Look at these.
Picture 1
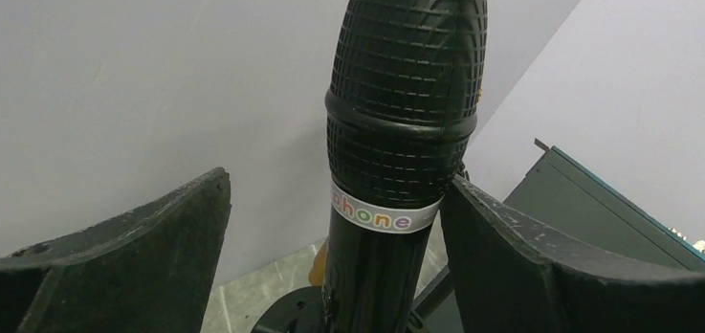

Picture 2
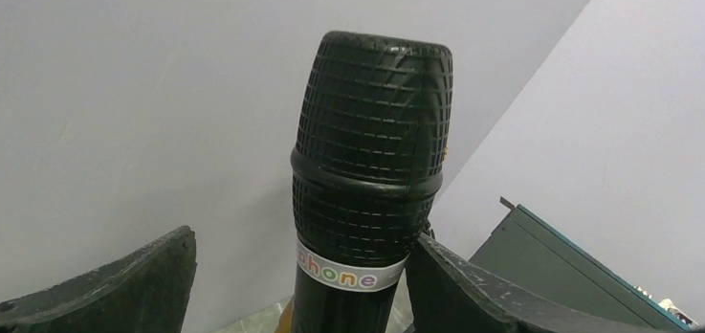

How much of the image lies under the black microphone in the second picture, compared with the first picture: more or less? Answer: less
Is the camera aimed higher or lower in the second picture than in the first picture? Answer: higher
